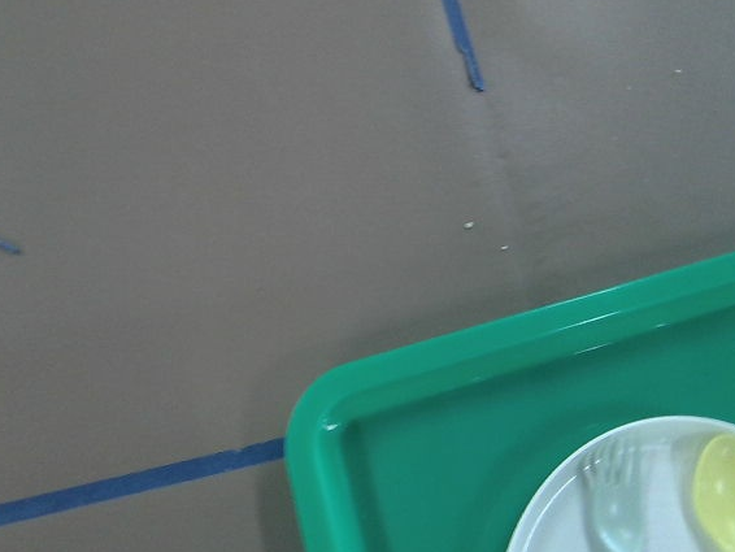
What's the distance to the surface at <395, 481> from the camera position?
29.4 cm
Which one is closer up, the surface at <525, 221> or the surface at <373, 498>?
the surface at <373, 498>
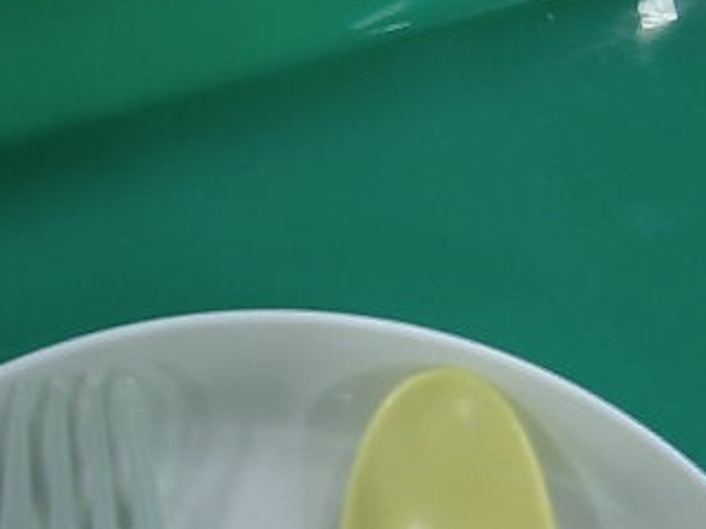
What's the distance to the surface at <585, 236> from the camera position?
17.7 cm
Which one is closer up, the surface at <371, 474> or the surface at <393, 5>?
the surface at <371, 474>
